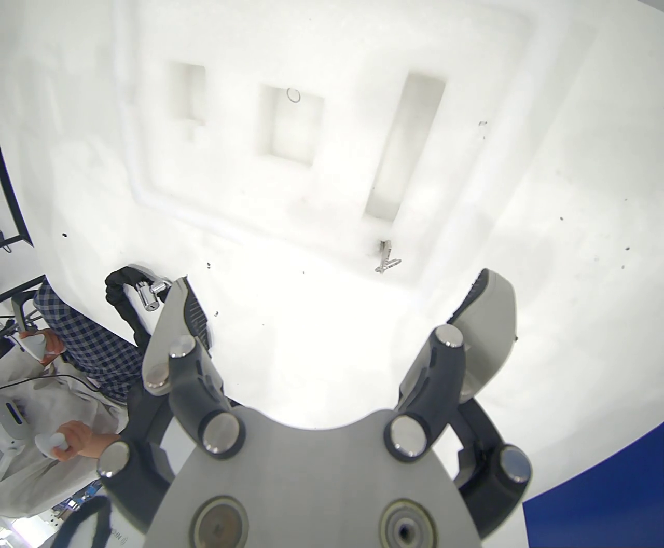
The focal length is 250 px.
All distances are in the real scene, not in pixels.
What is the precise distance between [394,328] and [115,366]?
0.784 m

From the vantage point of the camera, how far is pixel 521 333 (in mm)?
216

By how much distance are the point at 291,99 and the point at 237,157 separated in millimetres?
66

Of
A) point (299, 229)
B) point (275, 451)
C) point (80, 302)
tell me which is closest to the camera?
point (275, 451)

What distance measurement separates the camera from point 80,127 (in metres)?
0.282

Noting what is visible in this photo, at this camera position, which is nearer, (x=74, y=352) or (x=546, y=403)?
(x=546, y=403)

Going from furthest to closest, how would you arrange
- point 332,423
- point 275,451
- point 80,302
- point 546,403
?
point 80,302
point 332,423
point 546,403
point 275,451

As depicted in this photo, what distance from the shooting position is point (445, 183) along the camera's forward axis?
0.156 m

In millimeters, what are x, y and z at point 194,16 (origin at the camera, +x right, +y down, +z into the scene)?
(-91, -171, 160)

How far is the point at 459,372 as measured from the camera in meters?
0.071

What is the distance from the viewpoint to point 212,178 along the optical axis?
0.725 ft

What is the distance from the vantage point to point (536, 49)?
13.1cm

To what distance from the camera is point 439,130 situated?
146 millimetres

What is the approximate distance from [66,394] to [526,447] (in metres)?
1.086

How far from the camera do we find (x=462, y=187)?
15.3 centimetres

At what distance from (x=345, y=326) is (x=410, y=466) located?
0.234 m

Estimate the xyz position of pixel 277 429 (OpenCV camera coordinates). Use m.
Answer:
(-0.011, 0.040, 0.058)

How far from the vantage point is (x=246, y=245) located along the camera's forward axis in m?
0.234

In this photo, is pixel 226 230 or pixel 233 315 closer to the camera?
pixel 226 230

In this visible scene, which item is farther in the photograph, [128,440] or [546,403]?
[546,403]

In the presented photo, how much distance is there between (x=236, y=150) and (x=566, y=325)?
0.319 m

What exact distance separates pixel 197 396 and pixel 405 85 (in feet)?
0.603

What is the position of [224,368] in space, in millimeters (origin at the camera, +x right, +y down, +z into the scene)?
(-173, 185, 422)
